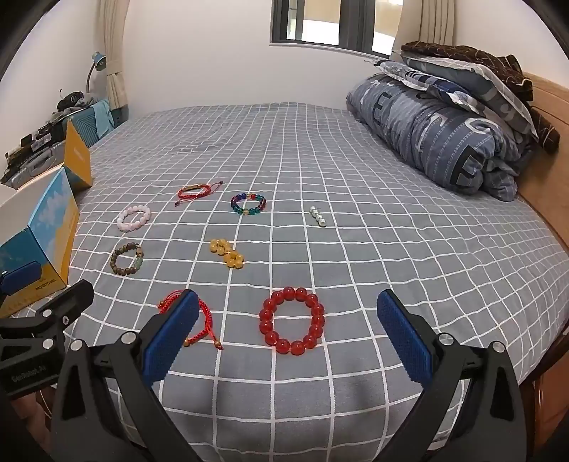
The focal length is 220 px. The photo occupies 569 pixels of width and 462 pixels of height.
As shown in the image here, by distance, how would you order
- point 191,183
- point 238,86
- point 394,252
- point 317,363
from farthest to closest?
point 238,86 > point 191,183 > point 394,252 > point 317,363

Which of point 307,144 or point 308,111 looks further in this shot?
point 308,111

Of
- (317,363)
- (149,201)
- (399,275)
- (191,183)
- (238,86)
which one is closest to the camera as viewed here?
(317,363)

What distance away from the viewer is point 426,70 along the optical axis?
538 mm

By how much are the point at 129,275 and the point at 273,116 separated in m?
0.948

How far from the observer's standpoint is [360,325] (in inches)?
7.91

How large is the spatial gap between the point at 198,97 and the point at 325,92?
730 millimetres

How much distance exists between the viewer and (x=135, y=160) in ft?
1.883

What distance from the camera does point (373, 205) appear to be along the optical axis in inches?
15.18

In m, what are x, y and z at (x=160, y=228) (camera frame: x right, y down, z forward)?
(-0.204, -0.006, 0.300)

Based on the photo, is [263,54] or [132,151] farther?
[263,54]

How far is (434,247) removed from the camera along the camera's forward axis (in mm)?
299

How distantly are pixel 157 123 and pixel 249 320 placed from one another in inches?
45.39

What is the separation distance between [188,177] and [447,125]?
0.685m

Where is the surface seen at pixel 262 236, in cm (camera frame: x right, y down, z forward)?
(-3.9, 0.6, 30.4)

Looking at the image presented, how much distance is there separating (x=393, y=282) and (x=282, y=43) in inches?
49.23

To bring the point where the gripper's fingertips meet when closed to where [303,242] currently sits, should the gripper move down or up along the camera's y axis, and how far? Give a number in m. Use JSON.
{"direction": "up", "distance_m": 0.022}

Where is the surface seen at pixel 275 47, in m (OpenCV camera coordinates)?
(-0.083, -0.999, 0.871)

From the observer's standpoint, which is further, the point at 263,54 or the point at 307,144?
the point at 263,54

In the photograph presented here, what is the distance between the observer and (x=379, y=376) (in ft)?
0.502

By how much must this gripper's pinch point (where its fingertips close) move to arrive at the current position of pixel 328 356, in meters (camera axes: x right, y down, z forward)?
(0.033, 0.077, 0.045)

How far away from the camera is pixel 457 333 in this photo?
182mm

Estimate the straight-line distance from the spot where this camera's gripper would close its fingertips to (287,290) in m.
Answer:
0.108

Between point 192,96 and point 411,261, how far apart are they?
1341mm

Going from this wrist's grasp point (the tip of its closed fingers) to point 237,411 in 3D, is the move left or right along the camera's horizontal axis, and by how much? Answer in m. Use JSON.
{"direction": "left", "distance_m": 0.044}

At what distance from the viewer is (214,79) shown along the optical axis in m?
0.966

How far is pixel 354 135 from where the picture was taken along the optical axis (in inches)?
33.49
